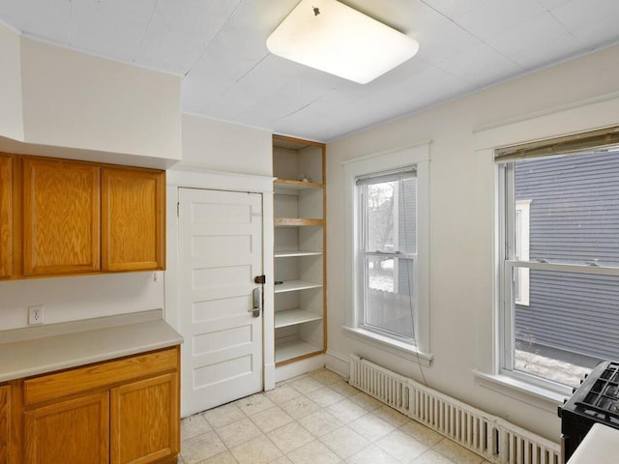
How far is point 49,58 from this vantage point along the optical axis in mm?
1763

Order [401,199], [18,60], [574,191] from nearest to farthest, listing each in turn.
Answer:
1. [18,60]
2. [574,191]
3. [401,199]

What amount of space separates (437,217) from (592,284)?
105 centimetres

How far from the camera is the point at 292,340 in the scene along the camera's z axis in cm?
403

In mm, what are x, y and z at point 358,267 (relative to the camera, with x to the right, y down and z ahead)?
(523, 378, 3426)

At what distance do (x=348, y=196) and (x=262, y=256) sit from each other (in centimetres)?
111

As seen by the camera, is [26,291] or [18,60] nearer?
[18,60]

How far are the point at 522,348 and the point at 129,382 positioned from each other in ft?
8.62

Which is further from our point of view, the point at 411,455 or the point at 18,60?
the point at 411,455

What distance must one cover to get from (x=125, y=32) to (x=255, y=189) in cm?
167

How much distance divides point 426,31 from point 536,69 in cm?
92

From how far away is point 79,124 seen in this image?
6.03 ft

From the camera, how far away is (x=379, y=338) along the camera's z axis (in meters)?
3.08

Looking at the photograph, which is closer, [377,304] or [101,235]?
[101,235]

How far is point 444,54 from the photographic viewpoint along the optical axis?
6.08 ft

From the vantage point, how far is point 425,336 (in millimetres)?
2701

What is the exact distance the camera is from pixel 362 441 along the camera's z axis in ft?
7.96

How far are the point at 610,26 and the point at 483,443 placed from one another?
259cm

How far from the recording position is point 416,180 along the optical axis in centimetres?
284

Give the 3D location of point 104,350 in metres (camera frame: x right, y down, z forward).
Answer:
(-1.23, 0.71, 1.93)

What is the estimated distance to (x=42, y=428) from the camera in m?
1.72

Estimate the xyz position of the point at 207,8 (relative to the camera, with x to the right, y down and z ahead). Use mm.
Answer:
(-464, -1019, 1456)

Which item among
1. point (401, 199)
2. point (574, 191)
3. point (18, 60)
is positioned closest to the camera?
point (18, 60)
